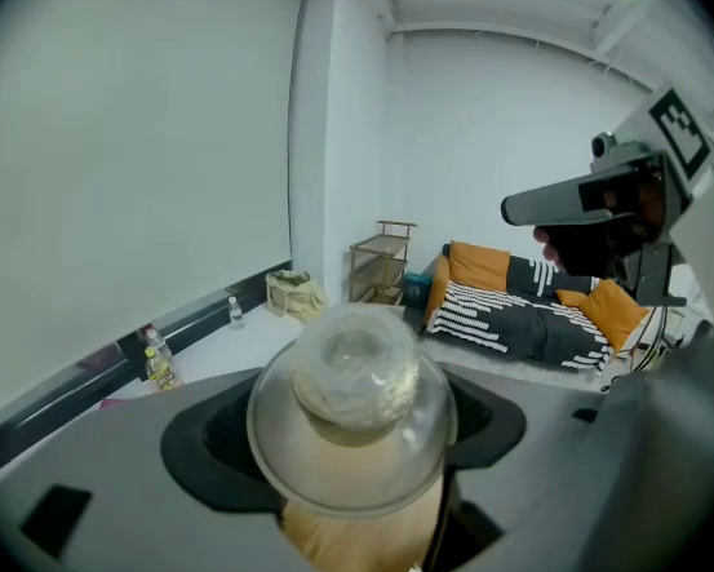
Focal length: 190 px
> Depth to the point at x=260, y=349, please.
79.0 centimeters.
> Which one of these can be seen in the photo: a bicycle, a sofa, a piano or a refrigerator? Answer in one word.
Sofa
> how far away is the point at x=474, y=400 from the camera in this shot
6.1 centimeters.
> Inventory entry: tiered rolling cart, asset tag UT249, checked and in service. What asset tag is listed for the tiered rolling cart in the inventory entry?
The asset tag listed for the cart is UT249.
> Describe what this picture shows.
A wide-angle view of a white room shows a clear rounded object and a metallic dish close to the camera, with a gripper device at the right and furniture, bottles and a bag in the background.
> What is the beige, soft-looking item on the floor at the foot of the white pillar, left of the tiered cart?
A fabric bag
